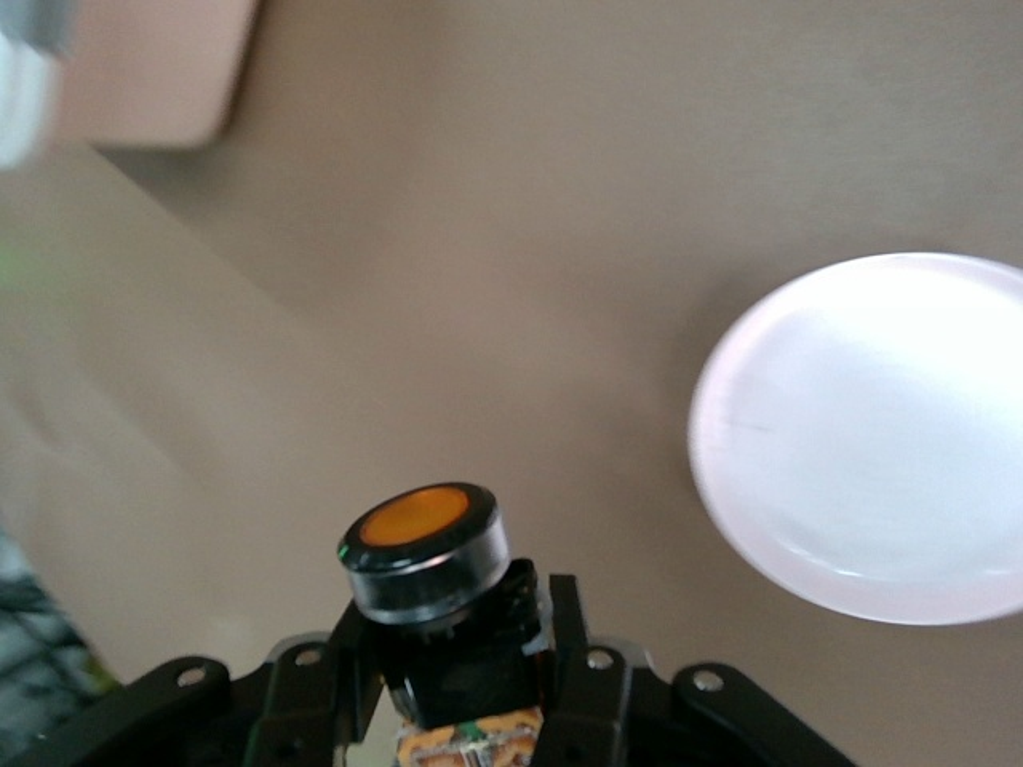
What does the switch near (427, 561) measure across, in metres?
0.033
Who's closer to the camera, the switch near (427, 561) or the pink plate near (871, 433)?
switch
